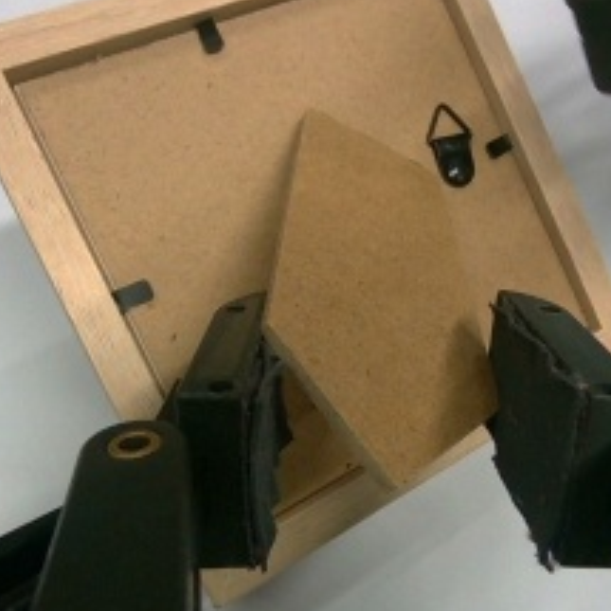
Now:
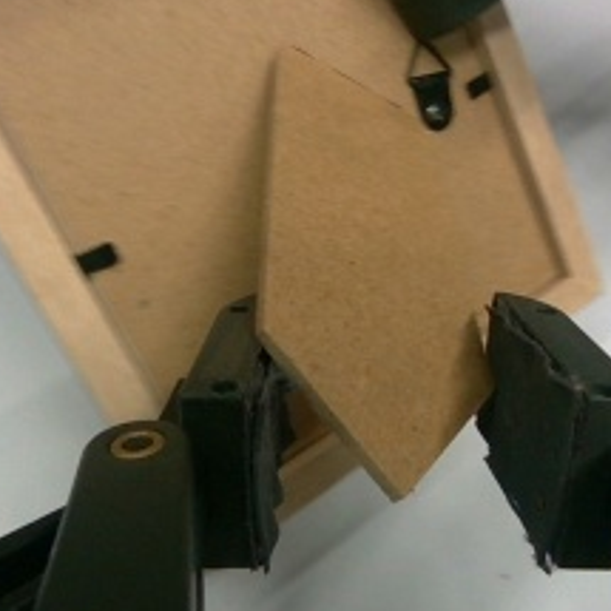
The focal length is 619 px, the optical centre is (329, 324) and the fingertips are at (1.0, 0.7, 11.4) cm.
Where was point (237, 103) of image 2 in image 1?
[266, 160]
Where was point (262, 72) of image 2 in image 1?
[290, 133]
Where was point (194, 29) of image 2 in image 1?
[231, 99]
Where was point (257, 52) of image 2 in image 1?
[286, 117]
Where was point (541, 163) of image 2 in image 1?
[563, 217]
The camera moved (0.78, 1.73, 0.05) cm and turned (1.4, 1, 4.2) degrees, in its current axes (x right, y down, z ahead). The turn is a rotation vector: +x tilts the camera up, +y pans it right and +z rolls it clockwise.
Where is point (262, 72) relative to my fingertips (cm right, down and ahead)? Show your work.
Match in image 1: (290, 133)
Lens distortion: small
Corrected for the turn = (290, 133) rotated by (-1.4, -1, -4.2) degrees = (266, 153)
Shift in y = 153 − 72 = 81 px
Pixels from centre = 153 − 324 = -171 px
Depth = (focal length × move down − pixels from centre × move ahead) ÷ shift = (619 × 1.73 − (-171) × 0.05) ÷ 81 = (1070.87 − (-8.55)) ÷ 81 = 1079.42 ÷ 81 = 13.3 cm
Right of the camera = (x − centre x) × depth ÷ focal length = (262 − 329) × 13.3 ÷ 619 = -1.4 cm
Down from the camera = (y − centre y) × depth ÷ focal length = (72 − 324) × 13.3 ÷ 619 = -5.4 cm
From the fingertips = (right, down, depth) − fingertips = (-1.4, -5.4, 13.3) − (1.0, 0.7, 11.4) = (-2.4, -6.1, 1.9) cm
If I closed now, would that point be between the fingertips? no
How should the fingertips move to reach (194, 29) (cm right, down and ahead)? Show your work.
Match in image 1: (231, 99)
Lens distortion: small
Corrected for the turn = (231, 99) rotated by (-1.4, -1, -4.2) degrees = (205, 123)
Shift in y = 123 − 29 = 94 px
Pixels from centre = 123 − 324 = -201 px
Depth = (focal length × move down − pixels from centre × move ahead) ÷ shift = (619 × 1.73 − (-201) × 0.05) ÷ 94 = (1070.87 − (-10.05)) ÷ 94 = 1080.92 ÷ 94 = 11.5 cm
Right of the camera = (x − centre x) × depth ÷ focal length = (194 − 329) × 11.5 ÷ 619 = -2.5 cm
Down from the camera = (y − centre y) × depth ÷ focal length = (29 − 324) × 11.5 ÷ 619 = -5.5 cm
From the fingertips = (right, down, depth) − fingertips = (-2.5, -5.5, 11.5) − (1.0, 0.7, 11.4) = (-3.5, -6.2, 0.1) cm
If I closed now, would that point be between the fingertips? no
